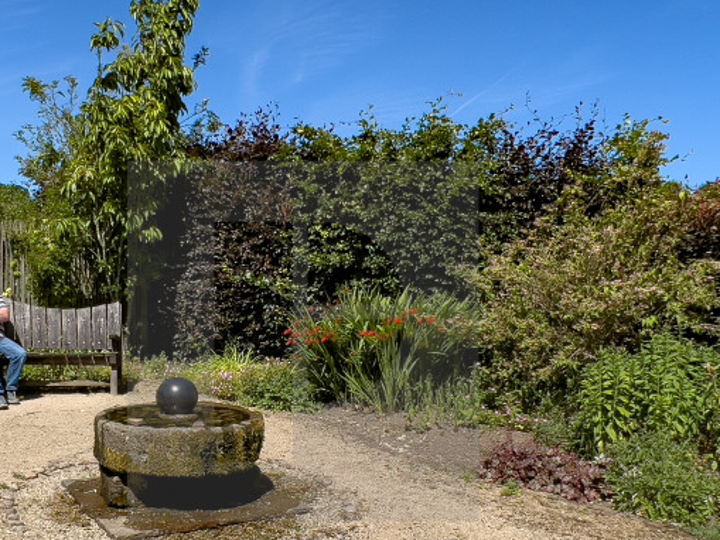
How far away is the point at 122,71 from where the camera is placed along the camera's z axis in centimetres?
1024

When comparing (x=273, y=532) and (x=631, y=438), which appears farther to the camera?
(x=631, y=438)

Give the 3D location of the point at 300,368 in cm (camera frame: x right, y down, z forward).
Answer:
(-67, 109, 789)

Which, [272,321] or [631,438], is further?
[272,321]

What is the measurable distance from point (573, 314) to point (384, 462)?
209 cm

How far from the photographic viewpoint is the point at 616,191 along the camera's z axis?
821 cm

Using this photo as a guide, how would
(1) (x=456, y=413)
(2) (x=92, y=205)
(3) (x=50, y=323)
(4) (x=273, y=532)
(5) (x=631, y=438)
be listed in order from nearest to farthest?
(4) (x=273, y=532) → (5) (x=631, y=438) → (1) (x=456, y=413) → (3) (x=50, y=323) → (2) (x=92, y=205)

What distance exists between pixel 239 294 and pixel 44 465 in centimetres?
490

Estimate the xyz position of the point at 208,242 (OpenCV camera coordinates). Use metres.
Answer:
(-2.07, -0.37, 9.73)

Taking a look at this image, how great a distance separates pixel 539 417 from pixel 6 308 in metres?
5.60

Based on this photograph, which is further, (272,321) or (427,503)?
(272,321)

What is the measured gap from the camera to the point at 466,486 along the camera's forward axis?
4721mm

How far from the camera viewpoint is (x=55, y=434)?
19.0ft

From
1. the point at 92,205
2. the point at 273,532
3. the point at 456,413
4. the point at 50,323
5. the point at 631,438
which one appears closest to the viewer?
the point at 273,532

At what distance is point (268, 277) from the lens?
9.46 m

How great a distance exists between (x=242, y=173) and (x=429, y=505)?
633 centimetres

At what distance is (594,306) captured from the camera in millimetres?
6060

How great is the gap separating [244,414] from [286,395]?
119 inches

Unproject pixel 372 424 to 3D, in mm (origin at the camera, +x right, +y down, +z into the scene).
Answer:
(105, 1415, 6532)

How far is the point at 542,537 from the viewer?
12.4 feet

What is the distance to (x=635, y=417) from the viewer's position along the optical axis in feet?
16.8

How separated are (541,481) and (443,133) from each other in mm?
5455

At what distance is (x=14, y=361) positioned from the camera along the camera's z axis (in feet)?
23.9
